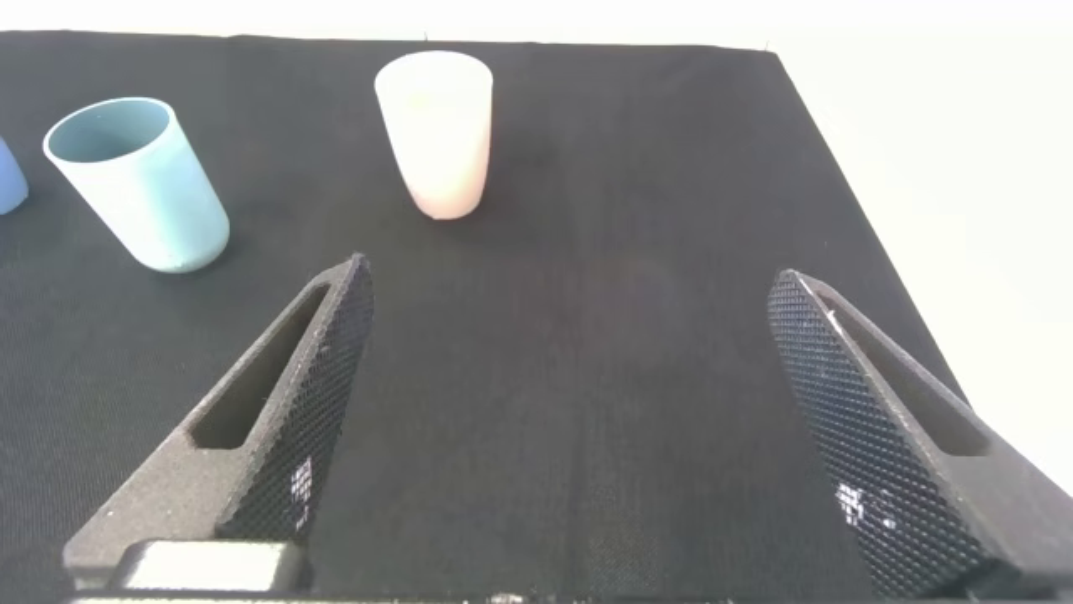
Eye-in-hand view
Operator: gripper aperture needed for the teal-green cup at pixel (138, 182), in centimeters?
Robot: roughly 7.6 centimeters
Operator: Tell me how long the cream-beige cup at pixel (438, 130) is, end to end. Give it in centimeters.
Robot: Probably 12.7 centimeters.
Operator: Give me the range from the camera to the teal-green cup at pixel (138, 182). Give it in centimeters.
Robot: Around 34.6 centimeters.
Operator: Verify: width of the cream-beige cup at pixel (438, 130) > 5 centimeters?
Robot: Yes
